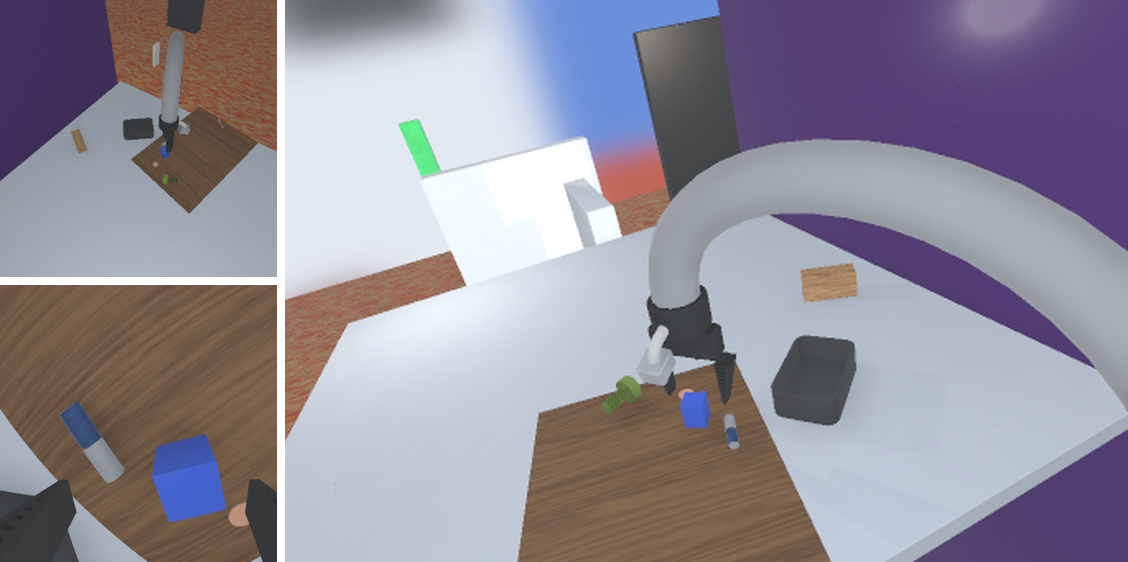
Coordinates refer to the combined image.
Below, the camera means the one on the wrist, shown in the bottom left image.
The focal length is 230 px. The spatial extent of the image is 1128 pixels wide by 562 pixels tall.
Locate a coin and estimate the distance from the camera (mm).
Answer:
(238, 515), 145 mm

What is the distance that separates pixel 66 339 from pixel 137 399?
0.06 metres

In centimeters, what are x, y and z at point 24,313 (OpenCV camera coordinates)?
(-7.8, -7.0, 13.0)

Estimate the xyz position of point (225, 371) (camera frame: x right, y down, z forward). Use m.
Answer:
(0.048, -0.030, 0.122)

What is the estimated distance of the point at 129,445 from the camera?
14.3 cm

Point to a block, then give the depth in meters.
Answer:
(187, 479), 0.103 meters

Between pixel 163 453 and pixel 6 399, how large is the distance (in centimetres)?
11.5

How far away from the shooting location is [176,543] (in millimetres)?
161

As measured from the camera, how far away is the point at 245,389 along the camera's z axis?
0.12 metres

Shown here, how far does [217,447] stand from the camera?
13.5 centimetres

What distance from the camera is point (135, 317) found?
122mm

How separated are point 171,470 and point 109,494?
0.07 metres

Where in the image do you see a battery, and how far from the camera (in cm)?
(91,442), 13.1 cm

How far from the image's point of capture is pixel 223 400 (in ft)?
0.42

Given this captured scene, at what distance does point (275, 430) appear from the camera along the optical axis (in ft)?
0.42

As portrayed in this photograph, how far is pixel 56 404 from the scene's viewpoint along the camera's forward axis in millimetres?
143
